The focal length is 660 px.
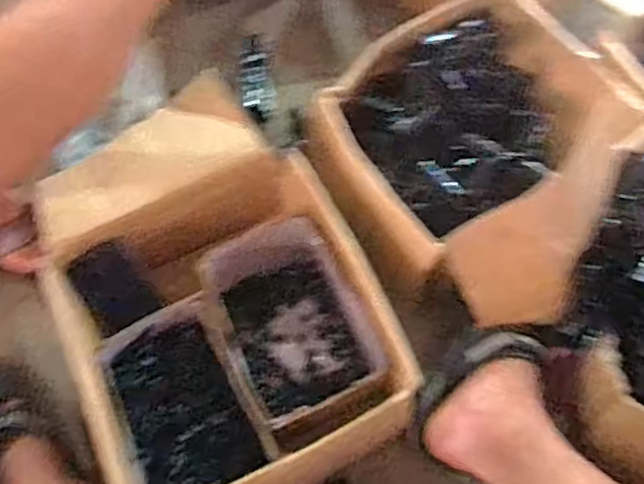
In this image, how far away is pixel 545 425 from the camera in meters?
0.636

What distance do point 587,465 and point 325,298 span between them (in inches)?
13.76

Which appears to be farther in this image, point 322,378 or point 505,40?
point 505,40

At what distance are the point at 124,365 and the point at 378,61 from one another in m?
0.471

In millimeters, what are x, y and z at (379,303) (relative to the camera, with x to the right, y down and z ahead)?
(61, 66, 704)

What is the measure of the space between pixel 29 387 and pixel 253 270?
286 millimetres

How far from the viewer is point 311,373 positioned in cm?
76.7

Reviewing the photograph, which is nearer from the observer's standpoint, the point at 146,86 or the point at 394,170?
the point at 394,170

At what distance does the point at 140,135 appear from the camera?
0.815 metres

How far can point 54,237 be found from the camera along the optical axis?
0.735 meters

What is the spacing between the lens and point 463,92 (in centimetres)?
82.2

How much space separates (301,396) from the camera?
743 millimetres

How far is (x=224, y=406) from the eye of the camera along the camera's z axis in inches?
27.93

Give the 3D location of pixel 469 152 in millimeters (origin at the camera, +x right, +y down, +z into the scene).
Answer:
(178, -108, 800)

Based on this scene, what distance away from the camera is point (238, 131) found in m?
0.810

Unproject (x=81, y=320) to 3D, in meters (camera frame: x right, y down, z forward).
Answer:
(-0.254, 0.083, 0.700)

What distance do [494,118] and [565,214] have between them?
0.681 ft

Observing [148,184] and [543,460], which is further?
[148,184]

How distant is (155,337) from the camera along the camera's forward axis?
730 millimetres

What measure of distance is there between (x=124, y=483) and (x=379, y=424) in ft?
0.794

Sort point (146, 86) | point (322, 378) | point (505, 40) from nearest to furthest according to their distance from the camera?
1. point (322, 378)
2. point (505, 40)
3. point (146, 86)

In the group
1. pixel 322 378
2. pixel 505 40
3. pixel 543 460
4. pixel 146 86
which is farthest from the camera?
pixel 146 86

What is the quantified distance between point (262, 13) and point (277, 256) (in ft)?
1.331
